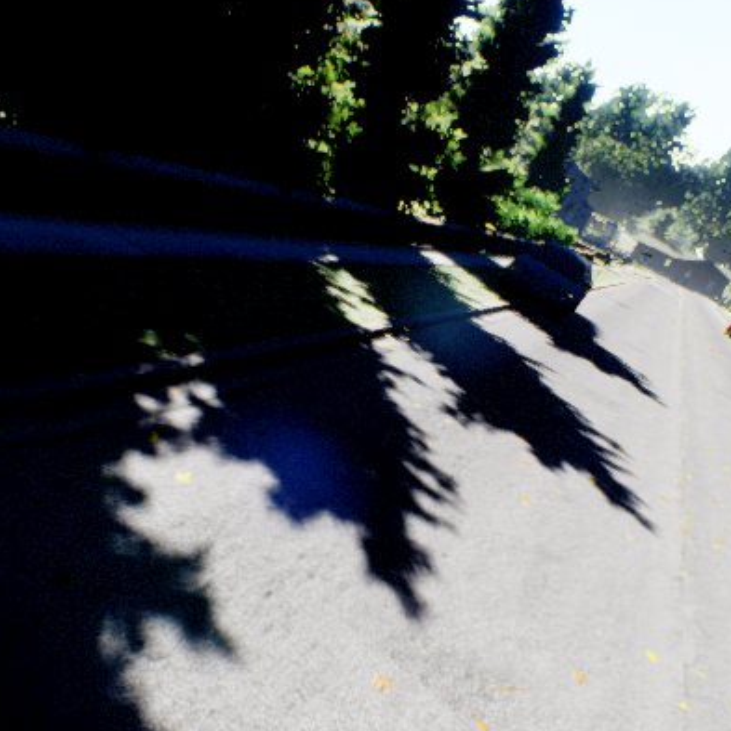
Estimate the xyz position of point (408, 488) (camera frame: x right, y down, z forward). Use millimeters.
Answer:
(362, 1026, 4887)

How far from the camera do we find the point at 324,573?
11.7ft

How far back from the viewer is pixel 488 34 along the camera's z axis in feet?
62.1

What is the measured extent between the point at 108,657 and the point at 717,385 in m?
18.6

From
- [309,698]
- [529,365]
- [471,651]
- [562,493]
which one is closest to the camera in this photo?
[309,698]

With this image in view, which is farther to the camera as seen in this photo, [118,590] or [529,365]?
[529,365]

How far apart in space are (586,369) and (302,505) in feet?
30.3

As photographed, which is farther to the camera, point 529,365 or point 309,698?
point 529,365

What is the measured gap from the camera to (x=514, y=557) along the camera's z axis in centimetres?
457

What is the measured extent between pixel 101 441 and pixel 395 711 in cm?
244

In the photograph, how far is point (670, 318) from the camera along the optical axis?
32.4 meters

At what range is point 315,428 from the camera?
5183 millimetres

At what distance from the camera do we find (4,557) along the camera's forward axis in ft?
9.23

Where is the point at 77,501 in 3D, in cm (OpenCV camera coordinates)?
(-160, 76, 333)

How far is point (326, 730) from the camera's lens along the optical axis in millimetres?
2653

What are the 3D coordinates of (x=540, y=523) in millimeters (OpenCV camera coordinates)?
(1574, 1424, 5236)

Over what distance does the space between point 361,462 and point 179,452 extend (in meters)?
1.54

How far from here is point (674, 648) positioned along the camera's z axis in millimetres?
4310

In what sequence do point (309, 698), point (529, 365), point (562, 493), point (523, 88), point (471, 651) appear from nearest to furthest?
point (309, 698) < point (471, 651) < point (562, 493) < point (529, 365) < point (523, 88)

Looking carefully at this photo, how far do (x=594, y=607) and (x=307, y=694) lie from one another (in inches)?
101

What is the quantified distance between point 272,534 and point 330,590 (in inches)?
20.6

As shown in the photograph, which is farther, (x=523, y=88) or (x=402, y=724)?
(x=523, y=88)

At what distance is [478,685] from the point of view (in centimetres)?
324
